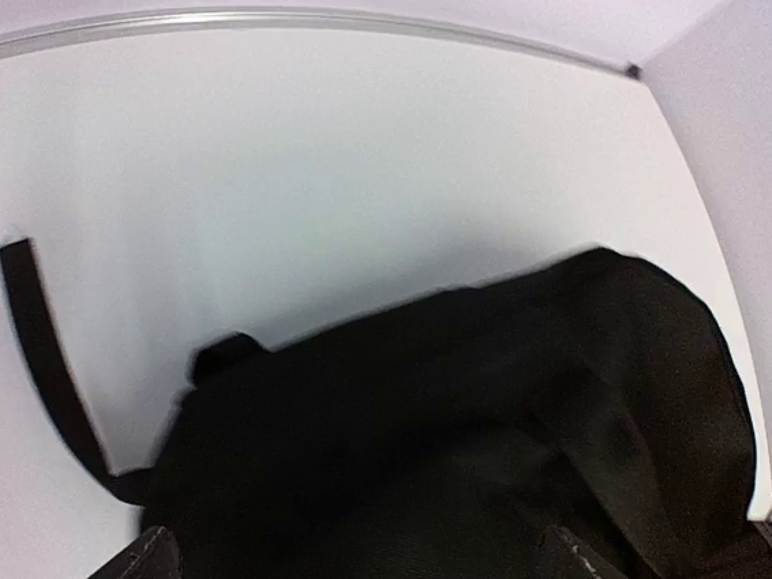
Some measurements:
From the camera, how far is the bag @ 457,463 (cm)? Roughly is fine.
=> ~17 centimeters
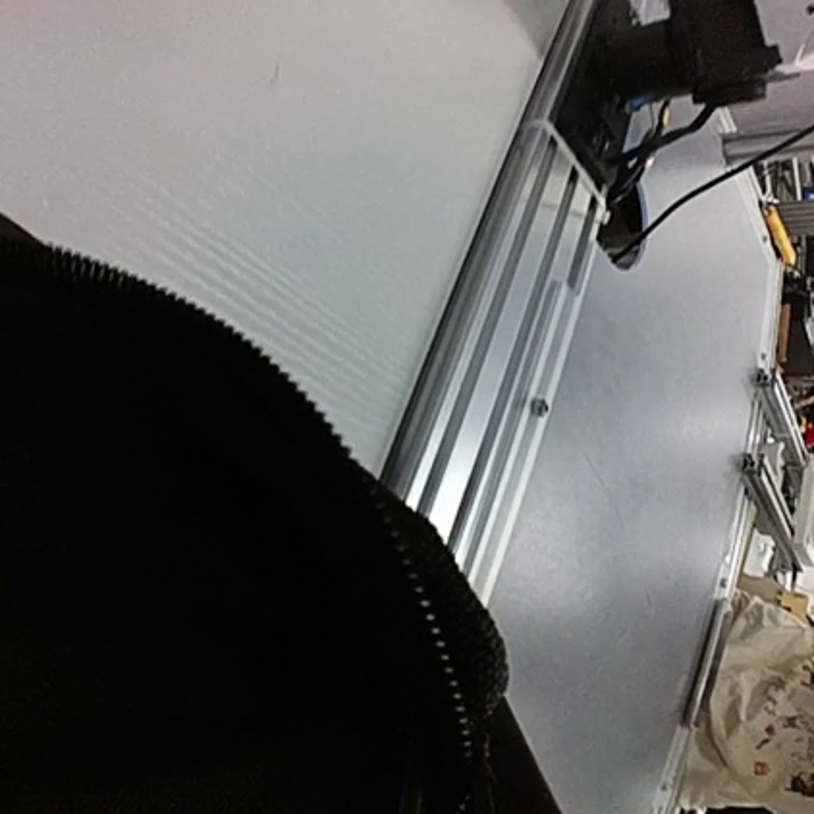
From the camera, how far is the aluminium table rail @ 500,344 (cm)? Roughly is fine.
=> ~37 centimeters
